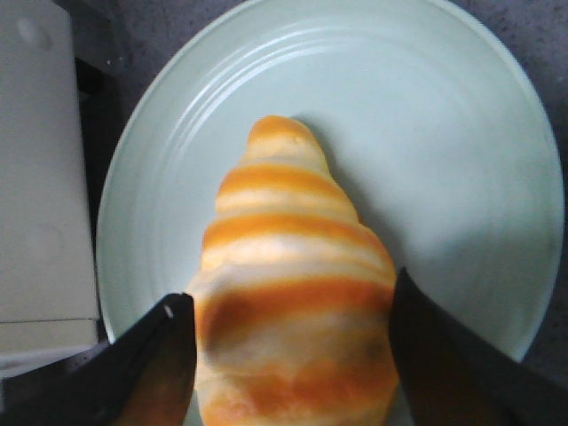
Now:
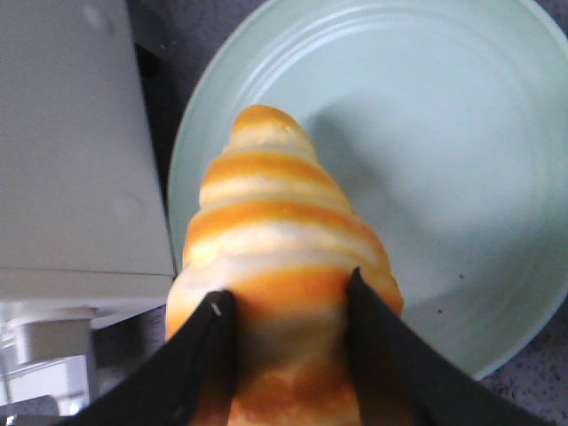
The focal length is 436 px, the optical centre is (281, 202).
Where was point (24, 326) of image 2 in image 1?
out of view
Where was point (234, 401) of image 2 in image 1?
moved
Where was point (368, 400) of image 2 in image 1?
on the gripper
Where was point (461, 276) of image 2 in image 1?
hidden
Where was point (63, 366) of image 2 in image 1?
out of view
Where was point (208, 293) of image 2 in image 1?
moved
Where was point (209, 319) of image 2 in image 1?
on the gripper
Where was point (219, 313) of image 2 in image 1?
on the gripper
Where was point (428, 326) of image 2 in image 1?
hidden
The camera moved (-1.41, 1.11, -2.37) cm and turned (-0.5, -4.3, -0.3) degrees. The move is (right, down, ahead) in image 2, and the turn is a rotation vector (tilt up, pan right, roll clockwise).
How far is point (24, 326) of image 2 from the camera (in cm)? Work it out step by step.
Match in image 1: out of view, so can't triangulate
Depth by eye ≈ 18.8 cm
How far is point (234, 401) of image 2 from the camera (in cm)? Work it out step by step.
Match in image 1: it moved, so can't triangulate
Depth by eye ≈ 10.8 cm
